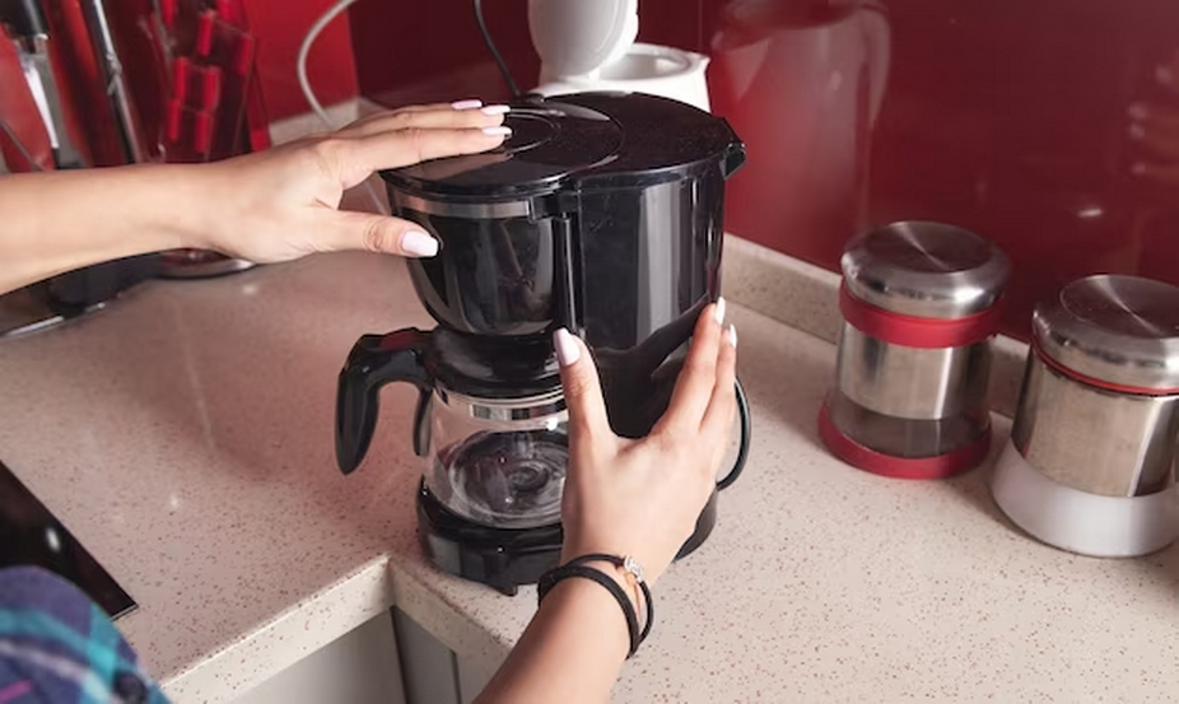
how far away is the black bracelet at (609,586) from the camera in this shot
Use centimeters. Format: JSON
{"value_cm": 85.6}
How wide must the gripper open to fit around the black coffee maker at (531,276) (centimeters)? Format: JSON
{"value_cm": 23.0}
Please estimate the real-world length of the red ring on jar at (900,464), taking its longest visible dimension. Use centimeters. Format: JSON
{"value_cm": 10.3}
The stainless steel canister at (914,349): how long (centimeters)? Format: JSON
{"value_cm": 16.2}
